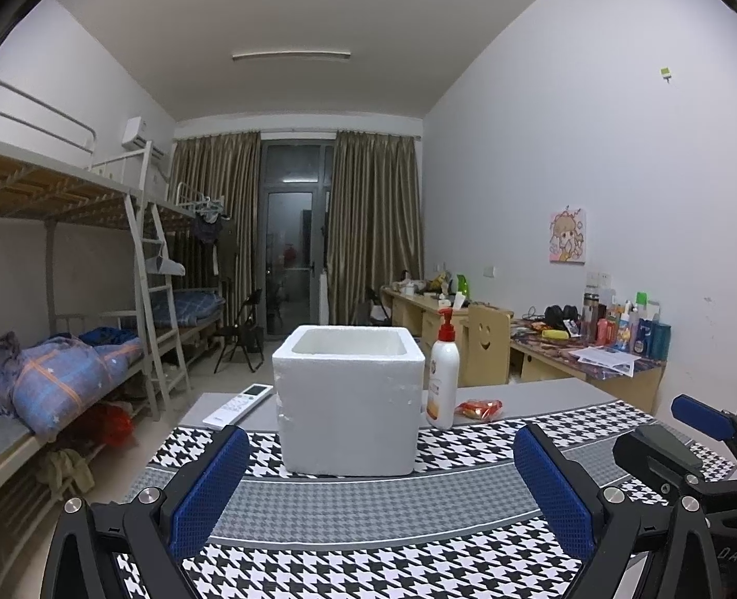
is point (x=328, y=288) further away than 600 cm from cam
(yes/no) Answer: no
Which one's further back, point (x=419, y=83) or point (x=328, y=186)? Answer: point (x=328, y=186)
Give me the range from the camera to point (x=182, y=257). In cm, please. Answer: about 357 cm
